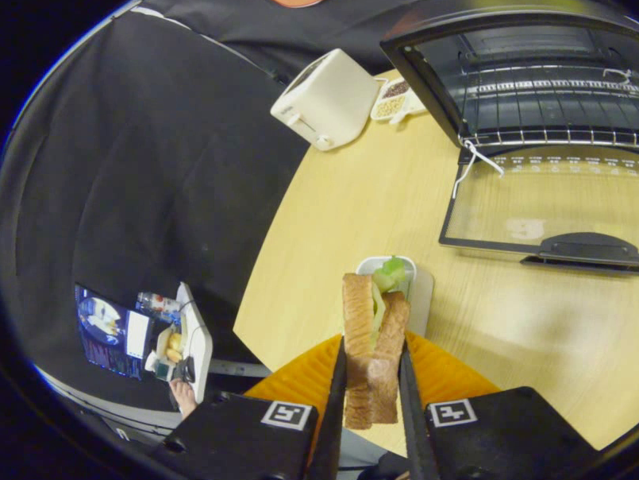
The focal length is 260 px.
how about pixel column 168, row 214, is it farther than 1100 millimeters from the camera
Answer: no
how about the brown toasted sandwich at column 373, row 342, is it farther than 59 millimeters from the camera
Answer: yes
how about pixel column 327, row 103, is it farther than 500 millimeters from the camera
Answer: no
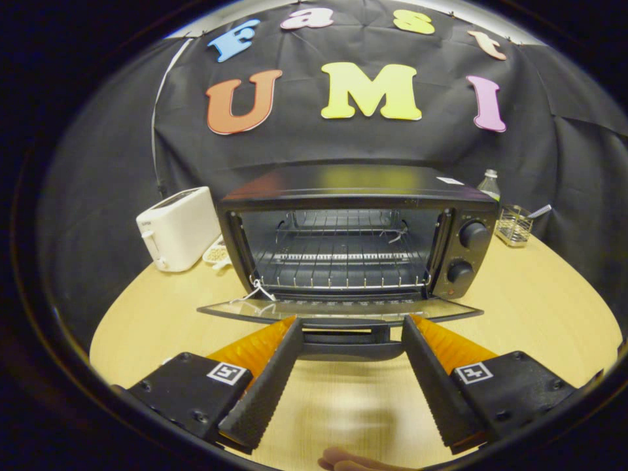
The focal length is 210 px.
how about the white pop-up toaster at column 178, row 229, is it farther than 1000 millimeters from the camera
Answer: no
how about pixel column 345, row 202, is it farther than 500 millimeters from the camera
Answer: no
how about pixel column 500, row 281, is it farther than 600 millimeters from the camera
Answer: no
